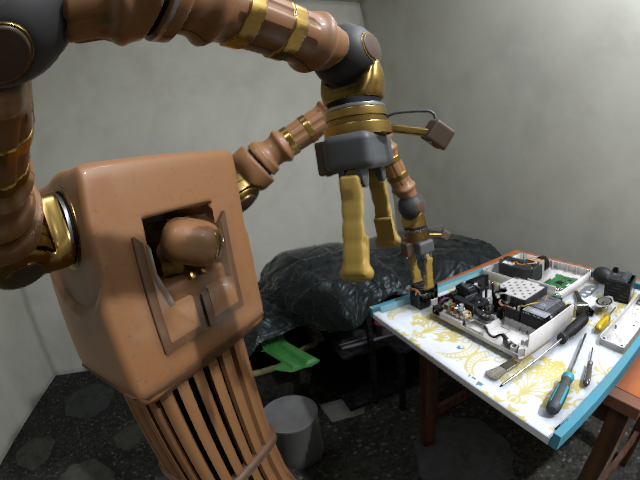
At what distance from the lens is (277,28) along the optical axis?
21.2 centimetres

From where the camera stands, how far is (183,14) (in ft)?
0.513

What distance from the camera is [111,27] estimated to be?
14.0 centimetres

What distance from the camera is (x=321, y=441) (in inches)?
45.69

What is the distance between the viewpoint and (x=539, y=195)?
1.273 meters

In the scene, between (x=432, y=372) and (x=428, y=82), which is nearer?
(x=432, y=372)

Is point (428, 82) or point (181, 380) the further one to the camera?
point (428, 82)

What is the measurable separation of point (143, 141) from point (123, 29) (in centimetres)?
212.6

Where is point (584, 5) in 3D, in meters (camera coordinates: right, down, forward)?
(1.022, -0.906, 0.736)

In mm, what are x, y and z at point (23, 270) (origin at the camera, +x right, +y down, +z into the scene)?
(-361, 37, 283)

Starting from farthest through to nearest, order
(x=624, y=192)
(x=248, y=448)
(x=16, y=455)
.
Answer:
(x=16, y=455)
(x=624, y=192)
(x=248, y=448)

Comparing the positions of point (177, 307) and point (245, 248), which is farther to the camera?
point (245, 248)

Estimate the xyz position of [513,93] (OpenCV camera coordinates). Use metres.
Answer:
(0.911, -0.690, 1.254)

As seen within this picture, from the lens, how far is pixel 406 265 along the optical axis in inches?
57.07

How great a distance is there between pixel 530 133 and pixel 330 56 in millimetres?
1404

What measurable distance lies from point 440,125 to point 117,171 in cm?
39.1

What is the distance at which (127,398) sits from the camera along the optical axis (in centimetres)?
50.2

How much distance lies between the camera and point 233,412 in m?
0.564

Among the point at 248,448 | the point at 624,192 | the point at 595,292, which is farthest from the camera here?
the point at 624,192

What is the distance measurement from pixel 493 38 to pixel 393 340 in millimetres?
1532

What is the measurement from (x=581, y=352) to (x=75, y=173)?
90.4 cm

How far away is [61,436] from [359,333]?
71.25 inches

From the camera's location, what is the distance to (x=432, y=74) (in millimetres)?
1749
